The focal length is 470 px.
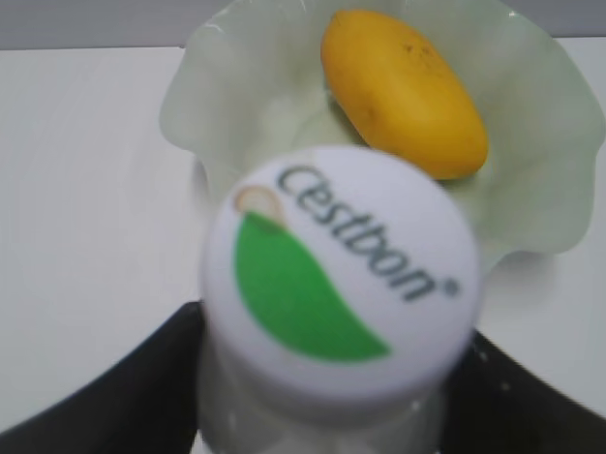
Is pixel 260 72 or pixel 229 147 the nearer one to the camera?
pixel 229 147

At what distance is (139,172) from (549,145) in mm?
216

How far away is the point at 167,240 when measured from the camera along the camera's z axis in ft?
0.81

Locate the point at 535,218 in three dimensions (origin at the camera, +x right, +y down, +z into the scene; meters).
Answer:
(0.102, -0.004, 0.209)

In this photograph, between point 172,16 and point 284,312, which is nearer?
point 284,312

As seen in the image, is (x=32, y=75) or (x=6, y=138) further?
(x=32, y=75)

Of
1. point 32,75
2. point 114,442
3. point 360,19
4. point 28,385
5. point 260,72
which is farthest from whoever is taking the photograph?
point 32,75

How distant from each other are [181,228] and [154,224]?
0.01m

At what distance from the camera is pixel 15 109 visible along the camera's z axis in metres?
0.29

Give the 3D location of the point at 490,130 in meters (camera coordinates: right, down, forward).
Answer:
(0.104, -0.054, 0.264)

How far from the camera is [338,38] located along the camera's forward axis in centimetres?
25.0

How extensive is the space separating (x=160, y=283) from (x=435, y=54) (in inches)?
6.96

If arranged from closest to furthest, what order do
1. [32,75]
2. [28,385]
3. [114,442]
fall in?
[114,442] → [28,385] → [32,75]

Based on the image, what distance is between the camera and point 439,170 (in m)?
0.23

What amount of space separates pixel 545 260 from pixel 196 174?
19.1 centimetres

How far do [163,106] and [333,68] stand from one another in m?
0.09

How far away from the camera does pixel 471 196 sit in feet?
0.83

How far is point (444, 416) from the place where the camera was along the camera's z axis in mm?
104

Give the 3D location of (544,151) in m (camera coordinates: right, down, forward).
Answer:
(0.118, -0.037, 0.233)

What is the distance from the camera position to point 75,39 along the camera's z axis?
1.071 ft

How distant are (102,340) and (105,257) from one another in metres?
0.04

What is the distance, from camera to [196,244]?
24.6 centimetres

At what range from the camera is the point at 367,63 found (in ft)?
0.77
